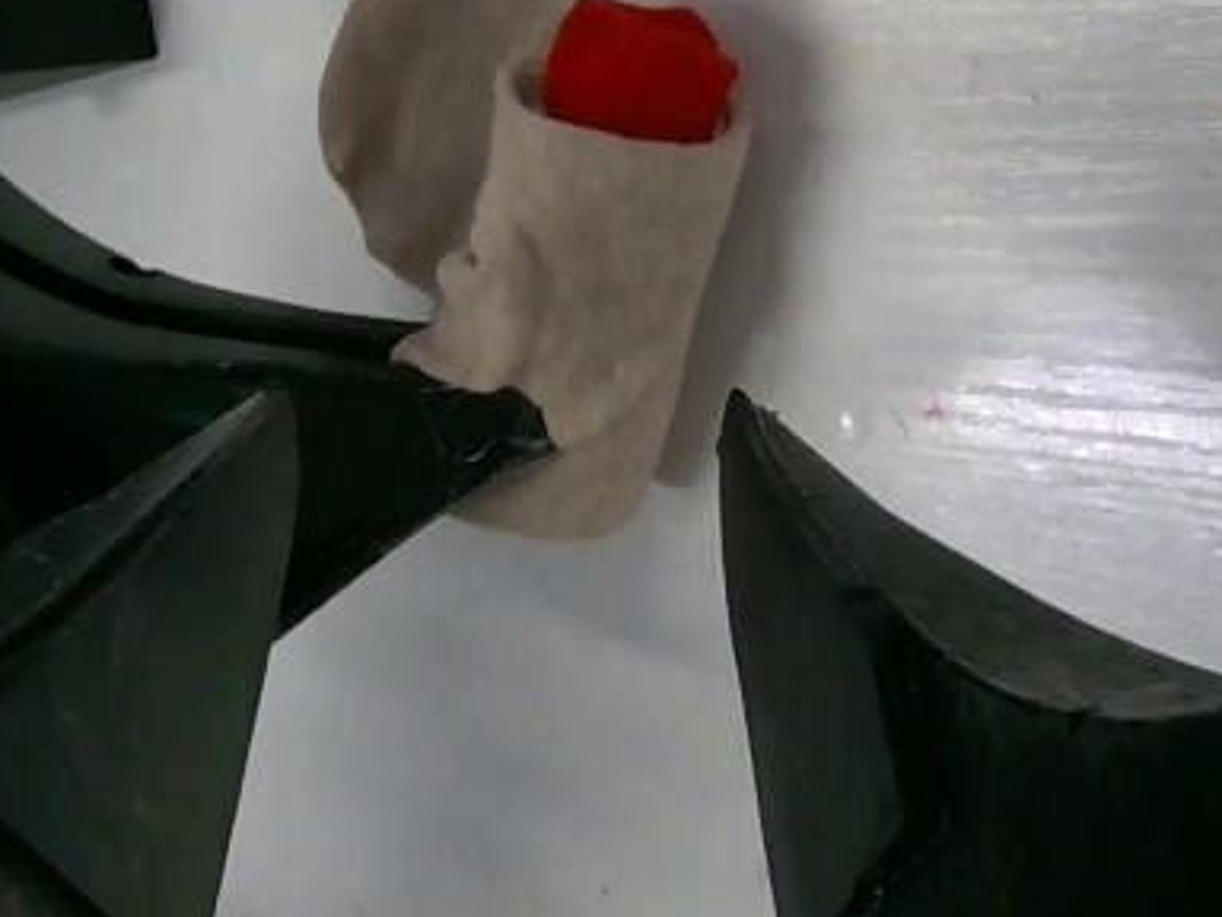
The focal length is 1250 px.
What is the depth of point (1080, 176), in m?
0.16
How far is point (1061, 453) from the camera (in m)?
0.17
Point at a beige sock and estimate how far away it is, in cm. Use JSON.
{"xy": [561, 243], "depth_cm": 19.2}
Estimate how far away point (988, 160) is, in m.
0.17
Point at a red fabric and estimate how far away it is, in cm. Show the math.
Location: (644, 74)
Edge pixels: (547, 56), (733, 84)
Size in pixels = √((733 − 547)² + (84 − 56)²) = 188 px
True size ≈ 2.8 cm
Distance from the camera = focal length × true size ÷ size in pixels = 1250 × 2.8 ÷ 188 = 18.6 cm
